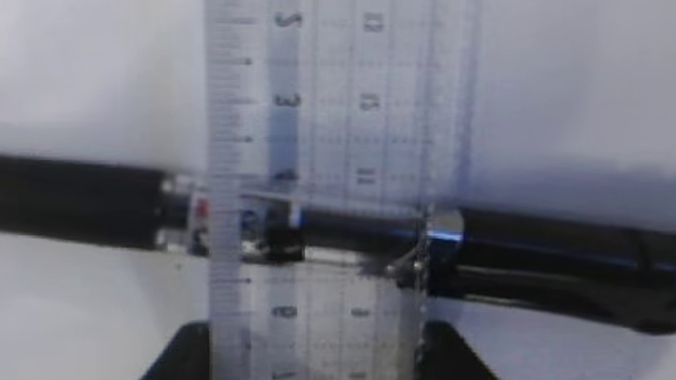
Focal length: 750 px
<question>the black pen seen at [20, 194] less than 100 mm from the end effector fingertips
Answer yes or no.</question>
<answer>yes</answer>
